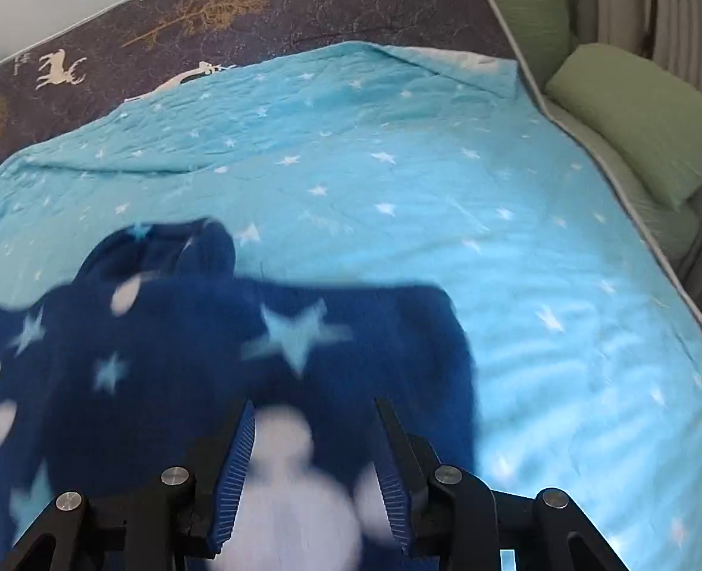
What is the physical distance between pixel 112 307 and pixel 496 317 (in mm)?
267

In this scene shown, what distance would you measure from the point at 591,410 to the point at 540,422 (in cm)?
5.0

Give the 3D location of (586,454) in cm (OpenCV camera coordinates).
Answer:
(15.3, 10.1, 18.0)

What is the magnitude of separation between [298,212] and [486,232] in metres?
0.179

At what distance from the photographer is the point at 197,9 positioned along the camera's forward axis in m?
0.738

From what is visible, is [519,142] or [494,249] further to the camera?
[519,142]

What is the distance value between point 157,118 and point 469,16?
782mm

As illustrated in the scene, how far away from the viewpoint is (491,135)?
51.8 centimetres

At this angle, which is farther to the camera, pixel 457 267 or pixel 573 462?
pixel 457 267

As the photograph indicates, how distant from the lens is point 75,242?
1.195 ft

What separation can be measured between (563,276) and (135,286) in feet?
1.177

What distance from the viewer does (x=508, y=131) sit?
0.552 m

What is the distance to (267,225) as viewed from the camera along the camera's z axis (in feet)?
1.047

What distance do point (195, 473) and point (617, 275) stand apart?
0.432 m

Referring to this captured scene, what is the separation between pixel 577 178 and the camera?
0.471 meters

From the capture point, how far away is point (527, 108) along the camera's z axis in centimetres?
66.3

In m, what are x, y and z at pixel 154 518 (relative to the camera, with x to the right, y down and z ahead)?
(-0.038, 0.046, 0.054)

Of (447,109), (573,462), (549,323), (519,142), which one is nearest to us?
(573,462)

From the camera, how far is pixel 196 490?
2.54 inches

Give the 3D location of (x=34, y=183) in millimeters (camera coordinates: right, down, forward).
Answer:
(-790, -285, 646)

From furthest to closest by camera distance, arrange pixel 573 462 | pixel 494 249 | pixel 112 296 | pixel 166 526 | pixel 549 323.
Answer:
1. pixel 494 249
2. pixel 549 323
3. pixel 112 296
4. pixel 573 462
5. pixel 166 526

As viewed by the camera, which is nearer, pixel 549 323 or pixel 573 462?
pixel 573 462

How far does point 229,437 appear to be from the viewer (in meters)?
0.084
